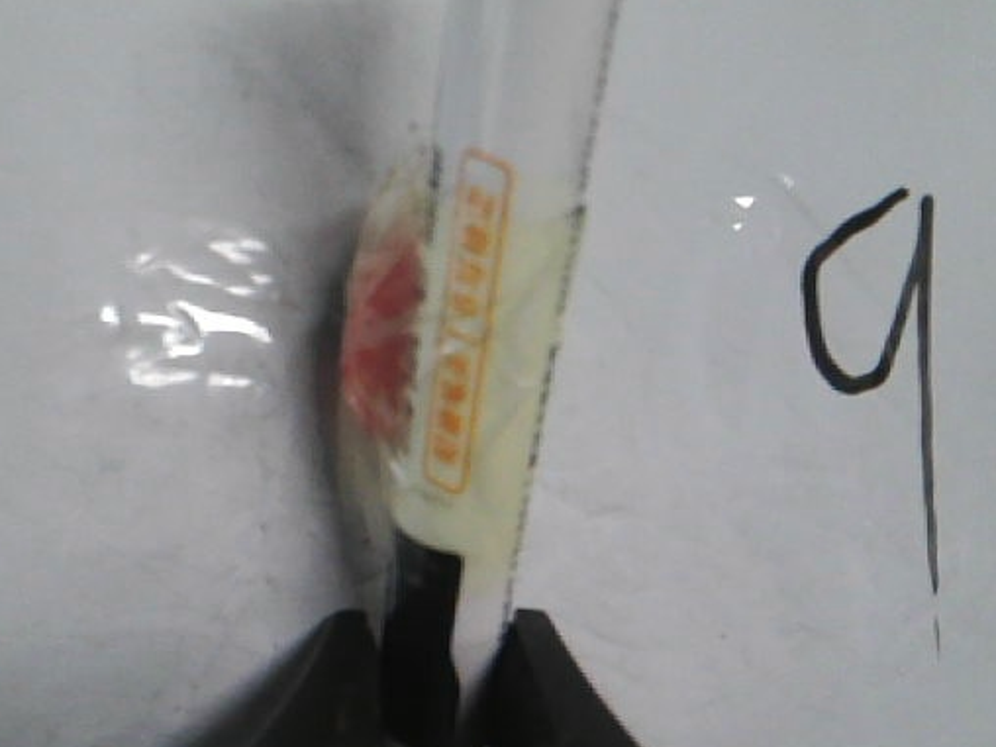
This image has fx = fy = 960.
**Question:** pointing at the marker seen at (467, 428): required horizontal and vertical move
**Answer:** Right 0.3 centimetres, then up 4.0 centimetres

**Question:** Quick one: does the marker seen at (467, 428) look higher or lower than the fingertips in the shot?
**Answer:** Higher

